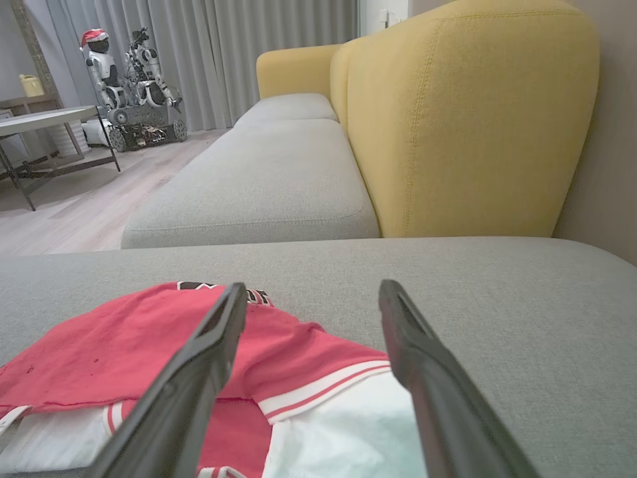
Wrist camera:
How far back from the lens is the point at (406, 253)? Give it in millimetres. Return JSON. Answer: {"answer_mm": 448}
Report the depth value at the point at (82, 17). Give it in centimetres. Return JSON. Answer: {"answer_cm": 323.8}
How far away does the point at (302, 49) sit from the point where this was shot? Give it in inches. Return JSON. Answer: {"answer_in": 106.7}
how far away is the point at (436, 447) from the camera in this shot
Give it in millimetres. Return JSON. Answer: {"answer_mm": 62}
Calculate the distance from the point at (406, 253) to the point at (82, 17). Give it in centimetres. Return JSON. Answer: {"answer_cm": 433.3}
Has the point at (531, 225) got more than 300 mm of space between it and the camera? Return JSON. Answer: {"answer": true}
